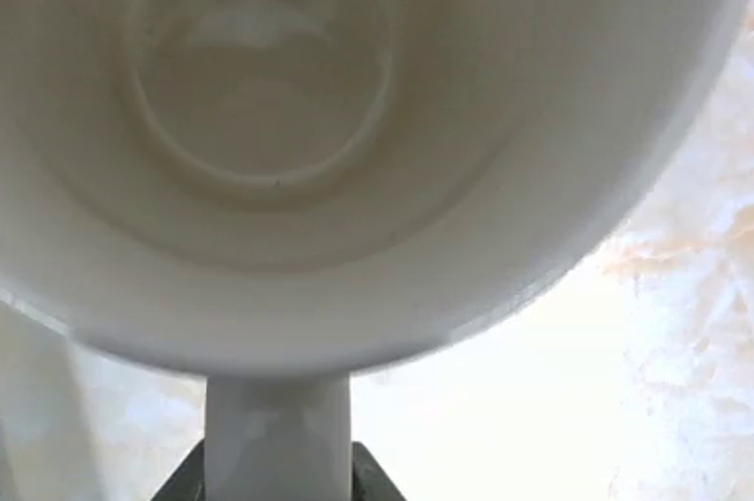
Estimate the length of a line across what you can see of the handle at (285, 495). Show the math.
Real size ≈ 1.9 cm
Opposite edges: (205, 495), (350, 495)
Size in the image = 350 - 205 = 145 px
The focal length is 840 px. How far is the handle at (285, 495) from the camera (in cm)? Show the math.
Depth = focal length × real size / size in the image = 840 × 1.9 / 145 = 11.0 cm
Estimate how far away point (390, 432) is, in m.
0.237
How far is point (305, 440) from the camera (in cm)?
10.8
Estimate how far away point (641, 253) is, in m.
0.225
